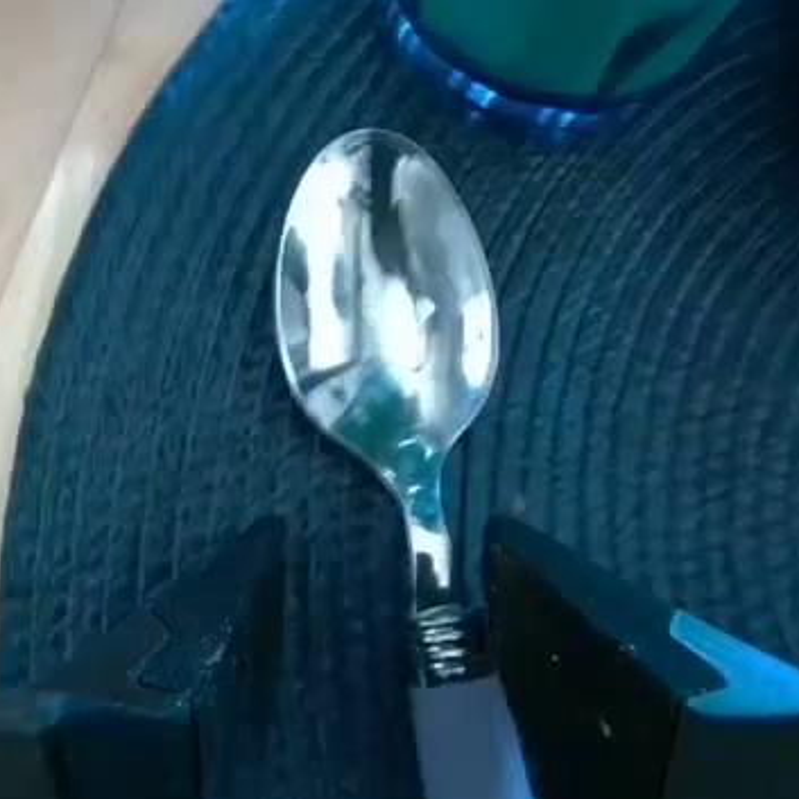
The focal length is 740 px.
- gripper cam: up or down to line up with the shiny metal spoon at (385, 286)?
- up
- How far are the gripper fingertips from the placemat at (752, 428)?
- 6.7 centimetres
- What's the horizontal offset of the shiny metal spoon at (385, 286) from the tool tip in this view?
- right by 0.1 centimetres
